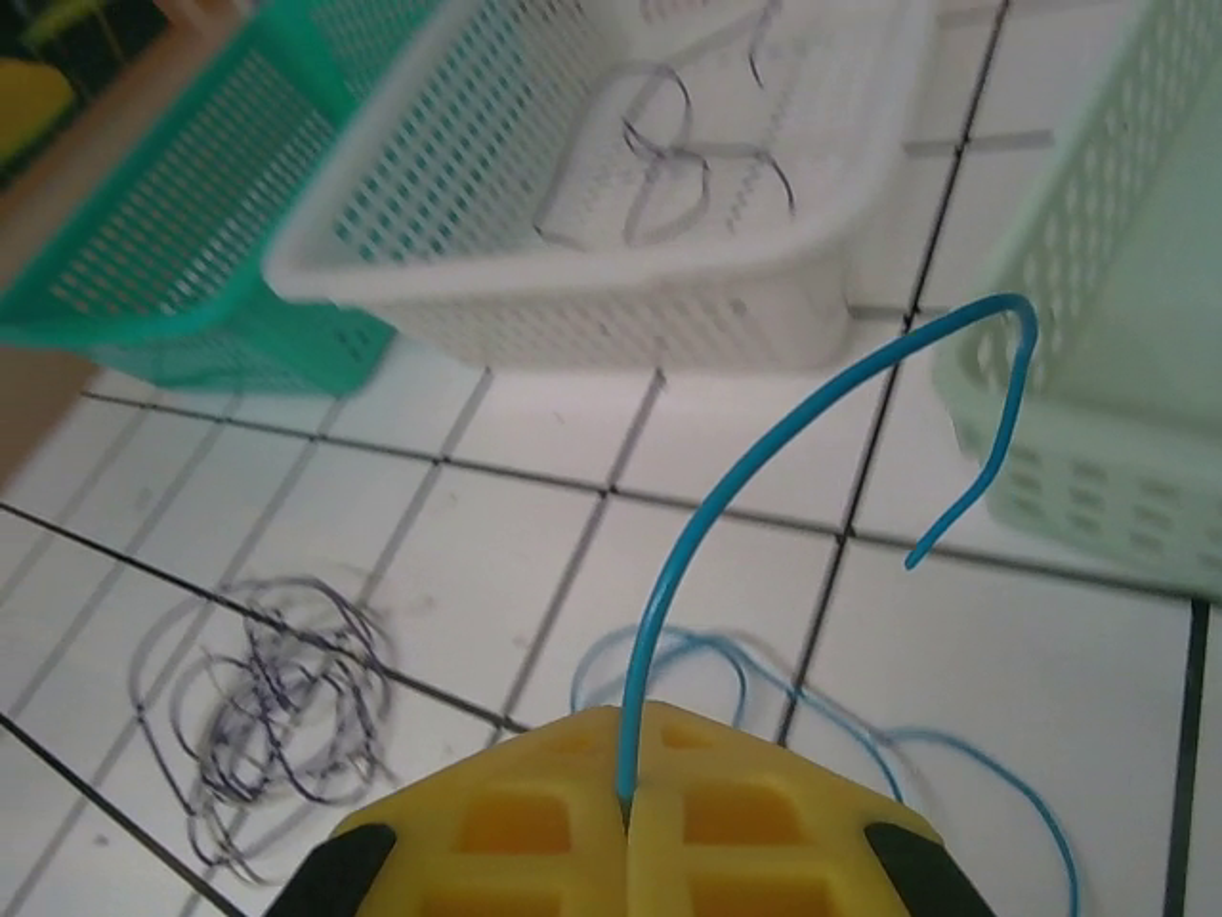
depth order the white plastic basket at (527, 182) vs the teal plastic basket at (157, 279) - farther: the teal plastic basket
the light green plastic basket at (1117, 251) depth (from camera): 0.264 m
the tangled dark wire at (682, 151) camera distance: 0.415 m
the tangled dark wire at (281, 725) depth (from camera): 0.322 m
